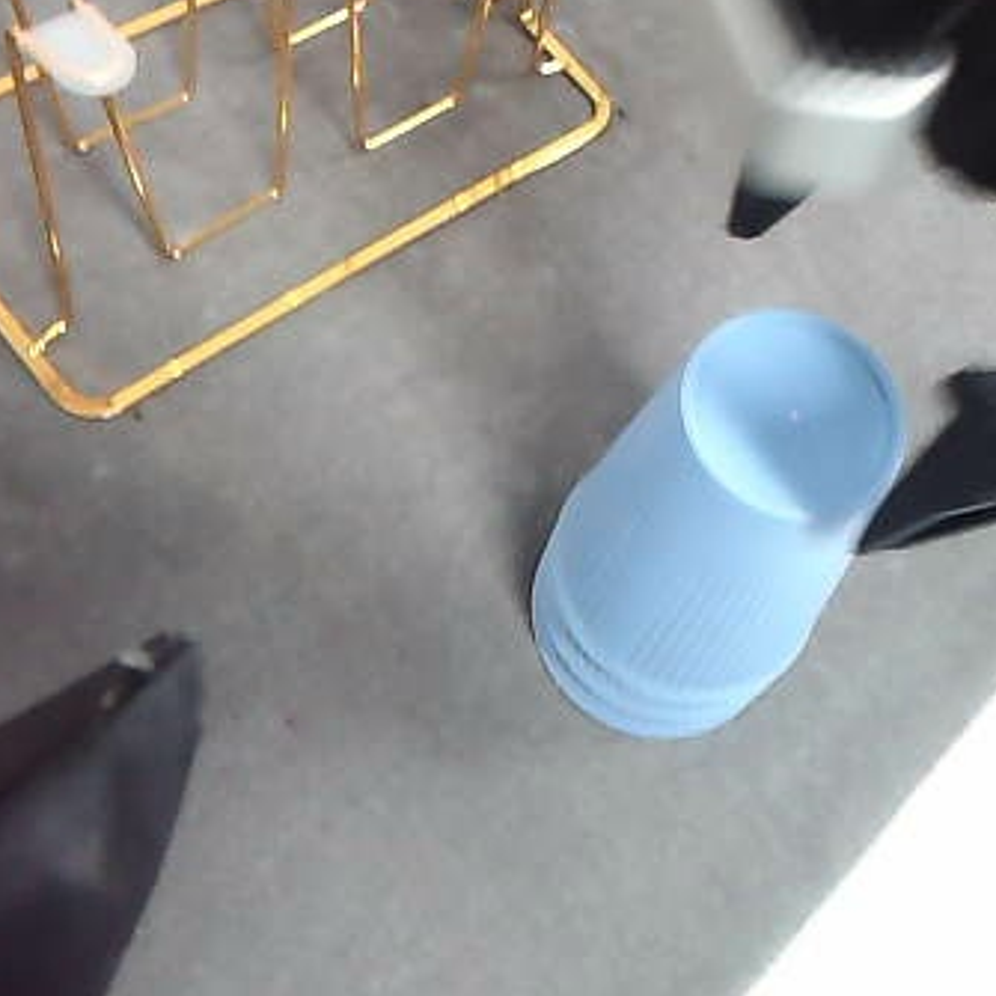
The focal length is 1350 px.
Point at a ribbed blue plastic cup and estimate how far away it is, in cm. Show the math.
Position in the image: (700, 548)
Edges: (617, 437), (821, 610)
Apparent size = sqrt((821 - 617)**2 + (610 - 437)**2) = 267 px
Real size ~ 7.0 cm
Depth = focal length * real size / apparent size = 1350 * 7.0 / 267 = 35.4 cm
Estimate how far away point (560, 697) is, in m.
0.42
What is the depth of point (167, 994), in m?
0.36
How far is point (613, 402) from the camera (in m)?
0.48
